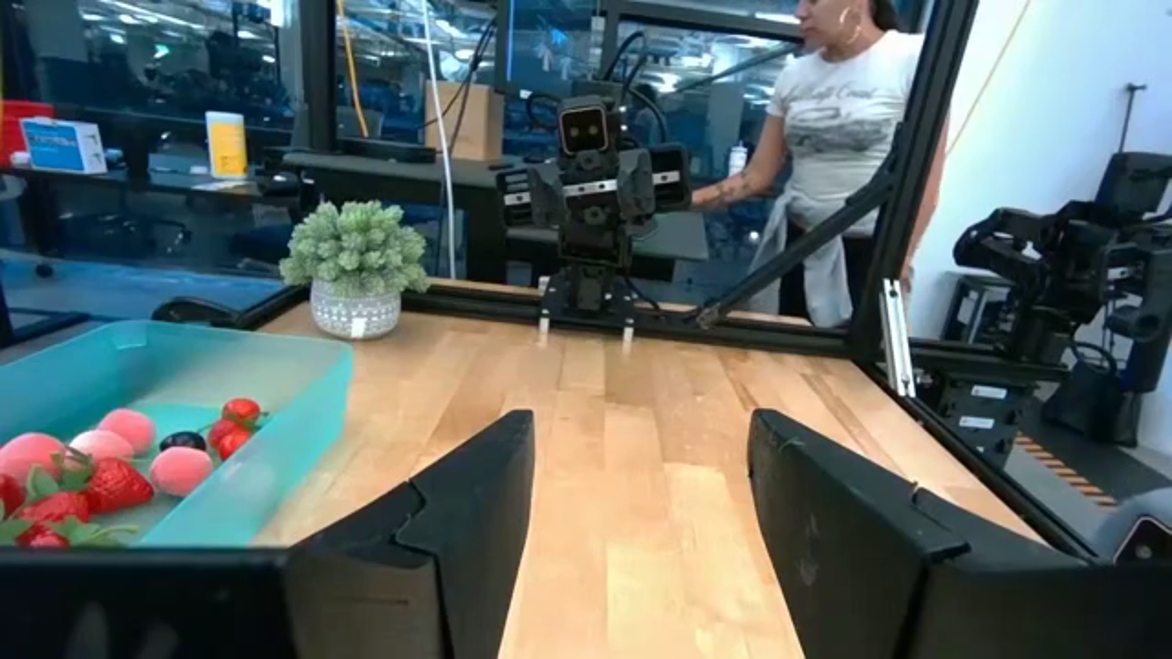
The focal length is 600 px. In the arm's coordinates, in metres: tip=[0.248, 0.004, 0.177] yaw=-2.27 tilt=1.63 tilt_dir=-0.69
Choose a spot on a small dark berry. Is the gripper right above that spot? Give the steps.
Small dark berry: pixel (180, 442)
Going straight down, the gripper lands: below the picture
Error right in the picture ~ -0.264 m
Error up in the picture ~ 0.251 m
Picture right, in the arm's axes = (cos(yaw), sin(yaw)) = (cos(-2.27), sin(-2.27)) = (-0.644, -0.765)
Picture up, in the arm's axes = (-sin(yaw), cos(yaw)) = (0.765, -0.644)
Move = error right * picture right + error up * picture up = -0.264 * (-0.644, -0.765) + 0.251 * (0.765, -0.644) = (0.362, 0.040) m
Target = tip + move = (0.248, 0.004) + (0.362, 0.040) = (0.610, 0.044) m
Length of the move = sqrt(0.362**2 + 0.040**2) = 0.364 m
Lined up (within 0.02 m)? 0.364 >= 0.02, so no
